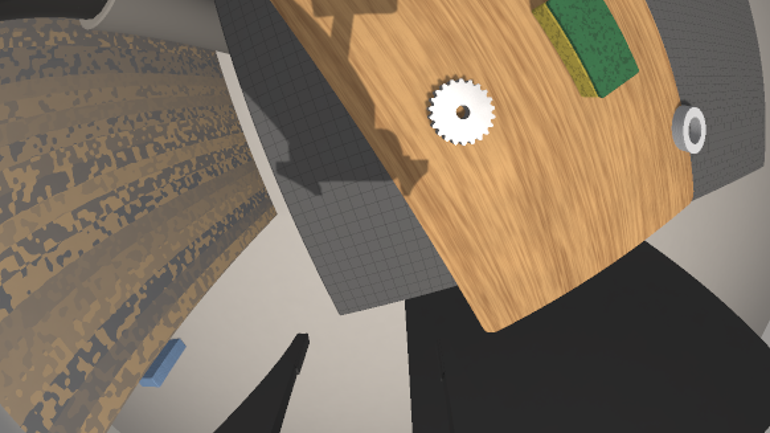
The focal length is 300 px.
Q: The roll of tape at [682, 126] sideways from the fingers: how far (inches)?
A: Right 12.8 inches
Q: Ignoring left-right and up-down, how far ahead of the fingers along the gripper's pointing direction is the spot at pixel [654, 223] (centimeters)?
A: 14.1 centimeters
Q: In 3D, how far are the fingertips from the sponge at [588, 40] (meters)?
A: 0.268 meters
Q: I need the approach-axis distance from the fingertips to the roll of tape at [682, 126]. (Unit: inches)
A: 4.9 inches
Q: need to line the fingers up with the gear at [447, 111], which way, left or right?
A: Right
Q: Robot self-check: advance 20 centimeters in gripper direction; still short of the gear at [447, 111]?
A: No
